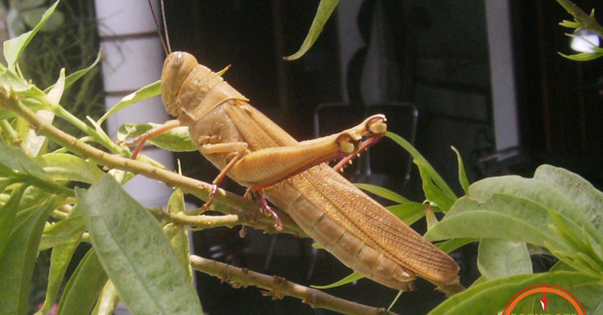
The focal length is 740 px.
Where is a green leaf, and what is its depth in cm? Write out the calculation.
Pixel: (497, 221)
Edge pixels: (427, 230), (577, 227)
Apparent size = √((577 − 427)² + (230 − 227)²) = 150 px
Physical size ≈ 2.9 cm
Distance = focal length × physical size ÷ apparent size = 740 × 2.9 ÷ 150 = 14.3 cm
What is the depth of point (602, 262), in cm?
14.1
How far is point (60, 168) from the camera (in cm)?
17.9
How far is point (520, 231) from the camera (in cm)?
14.2
